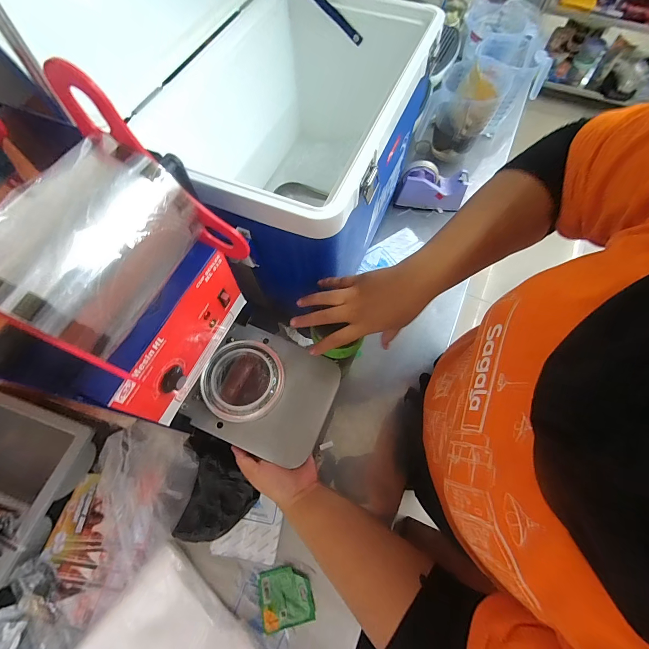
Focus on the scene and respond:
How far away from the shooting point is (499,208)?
0.356 meters

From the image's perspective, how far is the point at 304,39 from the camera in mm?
605

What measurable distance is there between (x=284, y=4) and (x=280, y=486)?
79.8cm

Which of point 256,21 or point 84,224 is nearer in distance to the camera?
point 84,224

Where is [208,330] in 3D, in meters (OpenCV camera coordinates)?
(-0.147, 0.008, 0.408)

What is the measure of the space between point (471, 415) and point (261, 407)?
29.7cm

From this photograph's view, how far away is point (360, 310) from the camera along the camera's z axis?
0.403 meters

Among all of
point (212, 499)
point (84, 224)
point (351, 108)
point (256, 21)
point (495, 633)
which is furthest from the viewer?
point (351, 108)

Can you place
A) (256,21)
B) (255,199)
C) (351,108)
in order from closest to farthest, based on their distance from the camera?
(255,199) → (256,21) → (351,108)

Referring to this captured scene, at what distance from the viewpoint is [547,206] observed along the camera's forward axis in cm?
35.1

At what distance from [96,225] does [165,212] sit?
1.76 inches

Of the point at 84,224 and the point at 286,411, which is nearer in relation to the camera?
the point at 84,224

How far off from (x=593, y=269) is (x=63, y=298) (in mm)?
368

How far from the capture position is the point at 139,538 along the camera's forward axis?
499 mm

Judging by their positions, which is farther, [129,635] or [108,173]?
[129,635]

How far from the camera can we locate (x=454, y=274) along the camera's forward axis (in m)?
0.382

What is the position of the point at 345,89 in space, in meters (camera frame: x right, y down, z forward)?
(0.044, -0.498, 0.678)

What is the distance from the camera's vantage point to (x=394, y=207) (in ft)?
2.690

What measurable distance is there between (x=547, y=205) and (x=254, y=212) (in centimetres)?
32.9

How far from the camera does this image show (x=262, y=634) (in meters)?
0.469

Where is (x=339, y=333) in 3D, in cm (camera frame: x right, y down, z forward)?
(2.0, 1.2, 42.3)

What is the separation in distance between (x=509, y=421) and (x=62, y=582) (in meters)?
0.672

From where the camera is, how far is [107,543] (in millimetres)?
498
